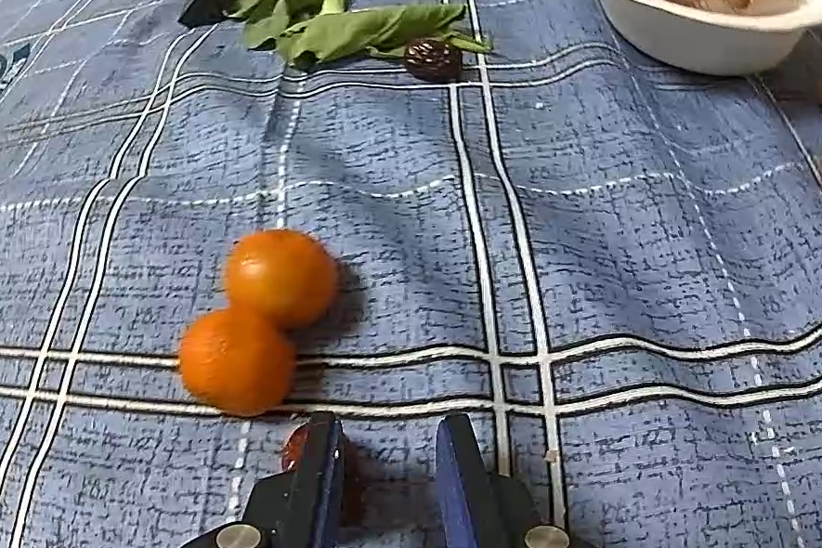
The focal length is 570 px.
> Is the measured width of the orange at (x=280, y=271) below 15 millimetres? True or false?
False
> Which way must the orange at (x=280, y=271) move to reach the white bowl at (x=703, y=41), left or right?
Right
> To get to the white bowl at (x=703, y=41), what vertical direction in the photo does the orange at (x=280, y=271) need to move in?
Up
